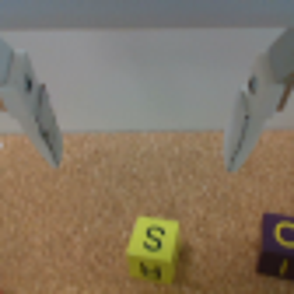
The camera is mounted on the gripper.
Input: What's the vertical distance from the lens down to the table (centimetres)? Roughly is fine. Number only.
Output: 27
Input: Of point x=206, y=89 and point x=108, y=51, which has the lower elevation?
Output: point x=206, y=89
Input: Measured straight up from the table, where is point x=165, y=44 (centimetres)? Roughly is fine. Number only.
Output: 9
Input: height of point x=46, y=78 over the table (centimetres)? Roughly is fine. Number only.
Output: 6
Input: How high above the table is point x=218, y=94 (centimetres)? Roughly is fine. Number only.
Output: 4
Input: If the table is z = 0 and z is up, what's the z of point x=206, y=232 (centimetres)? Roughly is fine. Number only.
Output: 0
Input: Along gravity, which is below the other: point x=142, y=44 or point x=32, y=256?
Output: point x=32, y=256
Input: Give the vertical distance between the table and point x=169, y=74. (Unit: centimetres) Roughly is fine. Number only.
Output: 6
